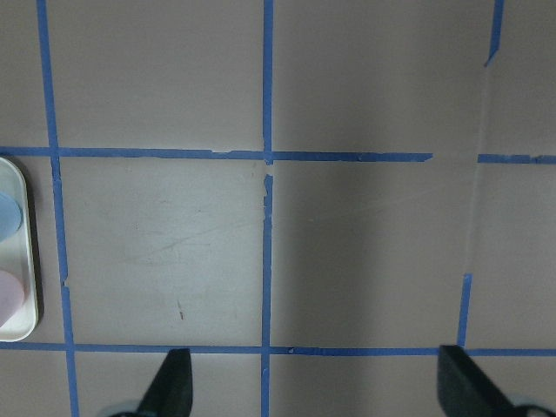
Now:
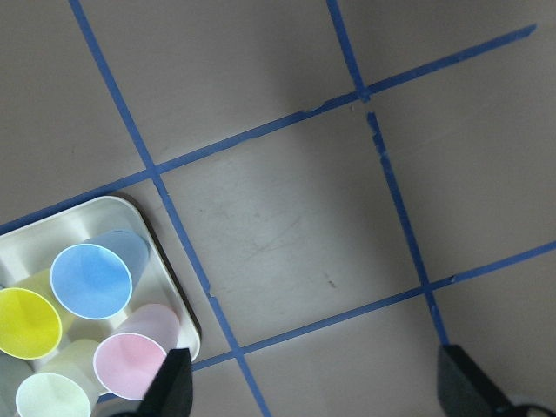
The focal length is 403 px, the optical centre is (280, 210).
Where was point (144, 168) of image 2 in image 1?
[47, 145]
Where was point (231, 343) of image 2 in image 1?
[67, 336]
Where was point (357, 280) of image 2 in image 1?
[206, 320]
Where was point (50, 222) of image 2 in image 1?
out of view
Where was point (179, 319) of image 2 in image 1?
[25, 295]
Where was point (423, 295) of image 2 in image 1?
[259, 355]
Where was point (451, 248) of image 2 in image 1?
[298, 322]
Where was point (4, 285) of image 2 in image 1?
out of view
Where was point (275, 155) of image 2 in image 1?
[171, 180]
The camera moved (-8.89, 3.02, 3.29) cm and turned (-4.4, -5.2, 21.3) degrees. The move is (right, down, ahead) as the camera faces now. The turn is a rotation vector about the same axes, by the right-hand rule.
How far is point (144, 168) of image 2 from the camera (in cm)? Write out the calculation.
Match in image 1: (47, 145)
Lens distortion: small
With the camera's turn undone = (47, 145) rotated by (4.4, 5.2, -21.3) degrees = (79, 197)
Parallax in x = 79 - 144 = -65 px
Pixels from centre = 79 - 280 = -201 px
Depth = (focal length · move right - pixels from centre · move ahead) / parallax = (403 · (-8.89) - (-201) · 3.29) / (-65) = (-3582.67 - (-661.29)) / (-65) = -2921.38 / (-65) = 44.9 cm
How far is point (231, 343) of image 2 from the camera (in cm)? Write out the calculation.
Match in image 1: (67, 336)
Lens distortion: small
With the camera's turn undone = (67, 336) rotated by (4.4, 5.2, -21.3) degrees = (166, 357)
Parallax in x = 166 - 231 = -65 px
Pixels from centre = 166 - 280 = -114 px
Depth = (focal length · move right - pixels from centre · move ahead) / parallax = (403 · (-8.89) - (-114) · 3.29) / (-65) = (-3582.67 - (-375.06)) / (-65) = -3207.61 / (-65) = 49.3 cm
